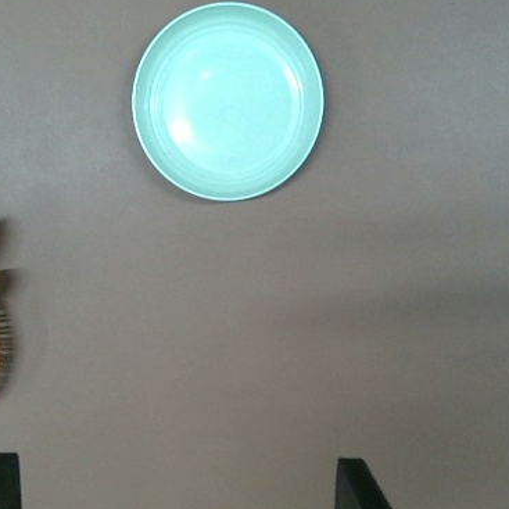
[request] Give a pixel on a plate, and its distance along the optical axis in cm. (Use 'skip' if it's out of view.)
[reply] (228, 101), 57.4 centimetres
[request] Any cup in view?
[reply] no
